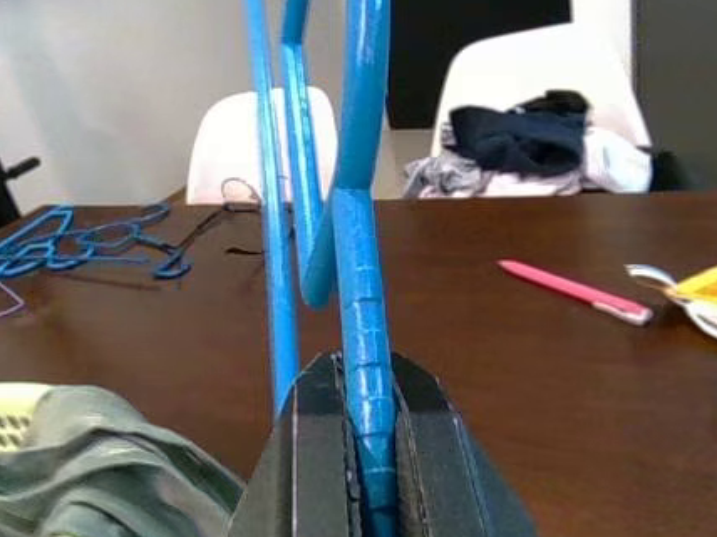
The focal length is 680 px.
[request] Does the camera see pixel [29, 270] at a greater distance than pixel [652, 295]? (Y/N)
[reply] Y.
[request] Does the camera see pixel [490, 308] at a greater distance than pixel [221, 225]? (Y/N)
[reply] N.
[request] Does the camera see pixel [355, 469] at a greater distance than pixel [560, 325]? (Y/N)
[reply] N.
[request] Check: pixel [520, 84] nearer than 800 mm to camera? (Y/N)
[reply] N.
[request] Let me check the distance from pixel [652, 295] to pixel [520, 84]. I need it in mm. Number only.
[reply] 729
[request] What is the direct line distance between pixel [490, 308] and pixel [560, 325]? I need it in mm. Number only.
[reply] 54
